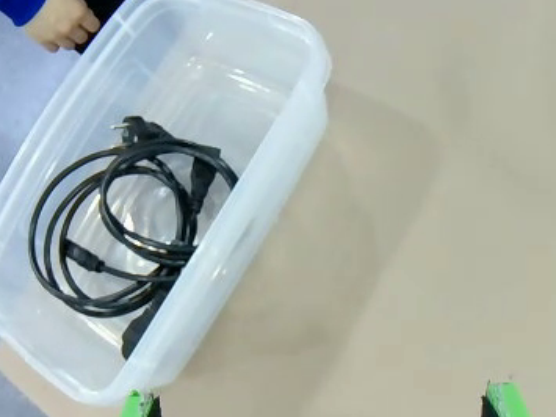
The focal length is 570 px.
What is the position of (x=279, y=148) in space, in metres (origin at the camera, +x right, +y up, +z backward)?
(0.001, 0.044, -0.409)

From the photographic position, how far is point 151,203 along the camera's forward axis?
533mm

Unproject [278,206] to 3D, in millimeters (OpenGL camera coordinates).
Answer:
(0, 2, -488)

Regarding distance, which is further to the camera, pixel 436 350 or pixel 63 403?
pixel 63 403

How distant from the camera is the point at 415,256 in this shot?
1.492 feet

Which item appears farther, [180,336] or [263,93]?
[263,93]

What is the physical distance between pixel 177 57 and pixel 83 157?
0.459ft

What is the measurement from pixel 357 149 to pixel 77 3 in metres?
0.50

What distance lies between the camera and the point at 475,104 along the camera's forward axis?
0.48m

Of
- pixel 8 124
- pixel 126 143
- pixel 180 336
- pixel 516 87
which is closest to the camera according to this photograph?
pixel 180 336

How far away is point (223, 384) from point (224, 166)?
18.4 cm

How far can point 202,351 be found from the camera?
0.48 metres

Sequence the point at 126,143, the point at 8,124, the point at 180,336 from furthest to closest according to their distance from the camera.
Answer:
the point at 8,124, the point at 126,143, the point at 180,336

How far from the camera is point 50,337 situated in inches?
18.35

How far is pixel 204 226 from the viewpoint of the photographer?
1.675 ft

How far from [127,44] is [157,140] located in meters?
0.10

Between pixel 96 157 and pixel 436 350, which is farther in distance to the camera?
pixel 96 157

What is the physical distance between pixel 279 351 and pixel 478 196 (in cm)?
21.1

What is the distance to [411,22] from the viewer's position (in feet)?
1.73

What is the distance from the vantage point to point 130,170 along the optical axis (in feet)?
1.69

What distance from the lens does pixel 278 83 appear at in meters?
0.52

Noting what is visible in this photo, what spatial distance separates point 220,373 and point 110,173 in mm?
202

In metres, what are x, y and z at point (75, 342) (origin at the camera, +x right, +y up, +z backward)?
(-0.187, -0.119, -0.490)
